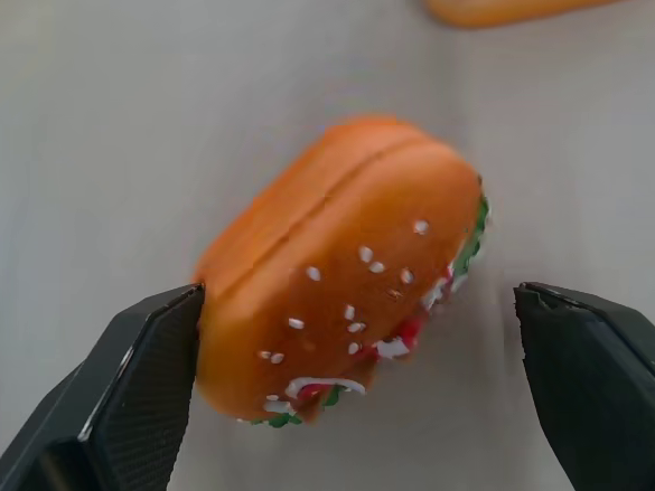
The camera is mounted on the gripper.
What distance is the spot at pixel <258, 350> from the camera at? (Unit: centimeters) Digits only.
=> 8.2
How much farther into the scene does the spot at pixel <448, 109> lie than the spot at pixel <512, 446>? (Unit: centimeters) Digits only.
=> 4.3
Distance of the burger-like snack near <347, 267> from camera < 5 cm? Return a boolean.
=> false
